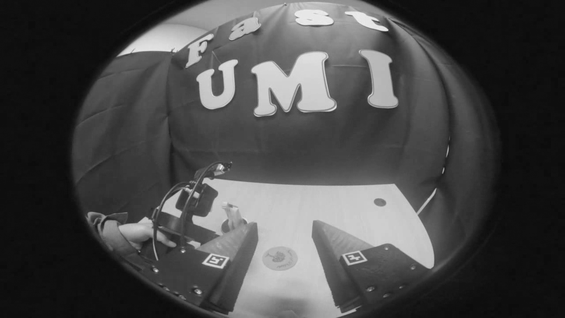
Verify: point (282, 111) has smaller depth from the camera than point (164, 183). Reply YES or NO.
YES
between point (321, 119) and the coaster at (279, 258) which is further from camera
Point (321, 119) is the farther one.
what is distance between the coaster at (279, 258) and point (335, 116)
Looks like 57.1 cm.
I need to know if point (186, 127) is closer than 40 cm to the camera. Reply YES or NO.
NO
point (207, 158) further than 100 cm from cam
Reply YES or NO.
NO
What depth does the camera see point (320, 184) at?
Its depth is about 66.0 cm.
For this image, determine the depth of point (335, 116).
Roughly 49.2 cm.
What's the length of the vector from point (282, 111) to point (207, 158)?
Around 56.4 cm, point to point.
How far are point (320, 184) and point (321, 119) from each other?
That's roughly 34.3 cm.
